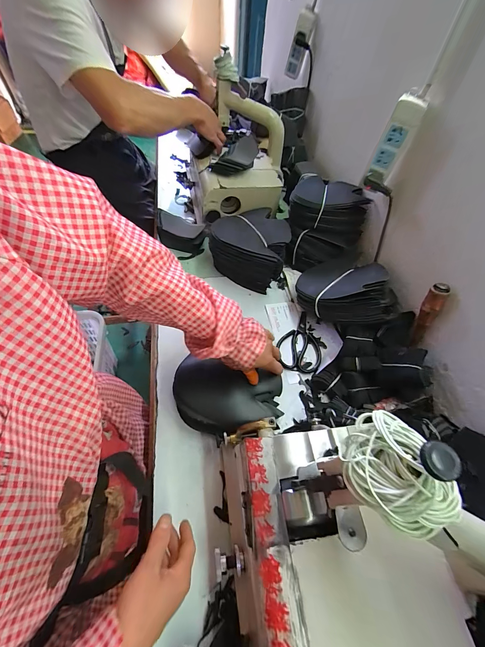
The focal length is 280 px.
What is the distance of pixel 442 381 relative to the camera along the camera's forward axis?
1.720ft

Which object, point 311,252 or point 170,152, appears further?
point 170,152

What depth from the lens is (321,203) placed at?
66.5 centimetres

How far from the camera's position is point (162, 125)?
0.57 metres

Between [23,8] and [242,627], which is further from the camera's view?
[23,8]

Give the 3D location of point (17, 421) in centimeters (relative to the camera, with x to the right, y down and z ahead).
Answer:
(-18.1, 7.8, 22.2)

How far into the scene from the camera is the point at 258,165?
81.1 centimetres

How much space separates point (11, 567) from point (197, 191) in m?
0.90

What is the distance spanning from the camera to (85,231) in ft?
0.88

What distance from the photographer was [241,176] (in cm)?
75.0

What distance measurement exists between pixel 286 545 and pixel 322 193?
26.43 inches

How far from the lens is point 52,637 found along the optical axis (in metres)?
0.27

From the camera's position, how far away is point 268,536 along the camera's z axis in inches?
12.83

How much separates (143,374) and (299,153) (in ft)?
3.73

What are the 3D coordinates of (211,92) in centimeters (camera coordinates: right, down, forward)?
(-9.0, -65.9, 78.9)

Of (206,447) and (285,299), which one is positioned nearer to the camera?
(206,447)

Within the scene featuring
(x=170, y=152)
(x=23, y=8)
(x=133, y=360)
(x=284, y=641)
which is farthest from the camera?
(x=133, y=360)

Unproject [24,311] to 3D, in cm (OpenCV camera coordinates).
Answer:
(-17.0, -0.9, 21.6)

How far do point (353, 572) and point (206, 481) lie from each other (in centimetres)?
24.8

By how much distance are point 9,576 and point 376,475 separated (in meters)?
0.28

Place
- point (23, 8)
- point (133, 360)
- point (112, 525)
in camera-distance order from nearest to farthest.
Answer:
point (112, 525) < point (23, 8) < point (133, 360)

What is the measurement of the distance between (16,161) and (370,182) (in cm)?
62.3

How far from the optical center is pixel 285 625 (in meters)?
0.28
